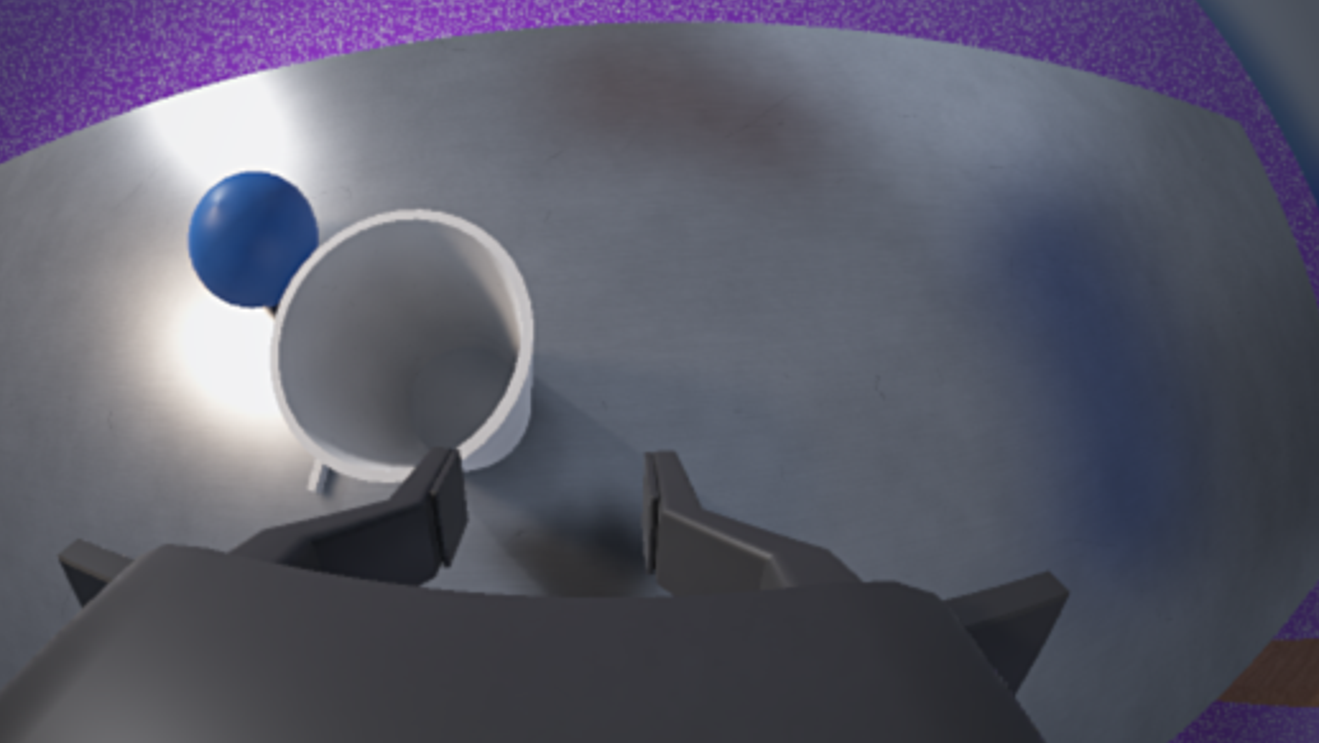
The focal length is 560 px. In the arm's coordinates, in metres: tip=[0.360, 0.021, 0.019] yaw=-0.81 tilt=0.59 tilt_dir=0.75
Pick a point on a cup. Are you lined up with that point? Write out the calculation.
Cup: at (404, 348)
Where the gripper would land: (578, 503)
Error right in the picture ≈ -0.069 m
Error up in the picture ≈ 0.056 m
Picture right, in the arm's axes = (cos(yaw), sin(yaw)) = (cos(-0.81), sin(-0.81)) = (0.689, -0.724)
Picture up, in the arm's axes = (-sin(yaw), cos(yaw)) = (0.724, 0.689)
Move = error right · picture right + error up · picture up = -0.069 · (0.689, -0.724) + 0.056 · (0.724, 0.689) = (-0.007, 0.089) m
Target = tip + move = (0.360, 0.021) + (-0.007, 0.089) = (0.353, 0.110) m
Length of the move = √((-0.007)² + 0.089²) = 0.089 m
Lined up (within 0.02 m)? 0.089 ≥ 0.02, so no
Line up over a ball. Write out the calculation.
Ball: at (251, 238)
Where the gripper would land: (578, 503)
Error right in the picture ≈ -0.132 m
Error up in the picture ≈ 0.089 m
Picture right, in the arm's axes = (cos(yaw), sin(yaw)) = (cos(-0.81), sin(-0.81)) = (0.689, -0.724)
Picture up, in the arm's axes = (-sin(yaw), cos(yaw)) = (0.724, 0.689)
Move = error right · picture right + error up · picture up = -0.132 · (0.689, -0.724) + 0.089 · (0.724, 0.689) = (-0.027, 0.157) m
Target = tip + move = (0.360, 0.021) + (-0.027, 0.157) = (0.333, 0.178) m
Length of the move = √((-0.027)² + 0.157²) = 0.159 m
Lined up already (within 0.02 m)? 0.159 ≥ 0.02, so no
